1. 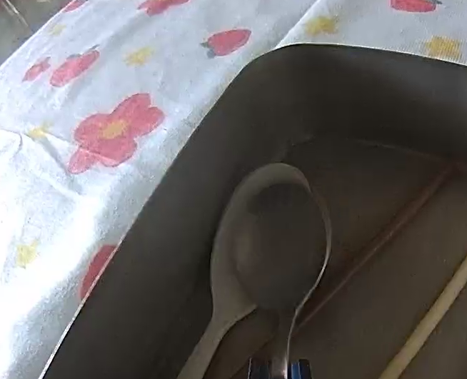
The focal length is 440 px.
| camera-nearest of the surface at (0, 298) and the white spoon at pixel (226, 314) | white spoon at pixel (226, 314) |
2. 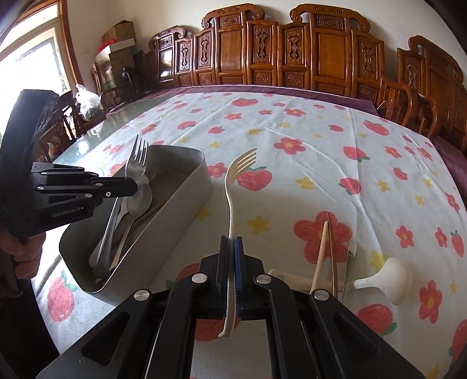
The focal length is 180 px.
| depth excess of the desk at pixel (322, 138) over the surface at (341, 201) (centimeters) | 11 |
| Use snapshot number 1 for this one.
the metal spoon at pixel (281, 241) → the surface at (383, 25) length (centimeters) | 18 |
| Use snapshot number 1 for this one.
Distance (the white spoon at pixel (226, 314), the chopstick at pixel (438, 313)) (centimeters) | 8 |
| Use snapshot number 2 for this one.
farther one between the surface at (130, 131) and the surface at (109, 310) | surface at (130, 131) |
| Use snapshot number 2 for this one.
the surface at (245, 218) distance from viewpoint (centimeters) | 21 |
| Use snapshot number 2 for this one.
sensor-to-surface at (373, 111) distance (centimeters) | 68 |
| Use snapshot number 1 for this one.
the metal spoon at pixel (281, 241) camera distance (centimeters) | 17 |
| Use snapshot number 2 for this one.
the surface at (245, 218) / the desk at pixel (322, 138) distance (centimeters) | 23 |
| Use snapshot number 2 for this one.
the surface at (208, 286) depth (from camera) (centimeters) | 8 |
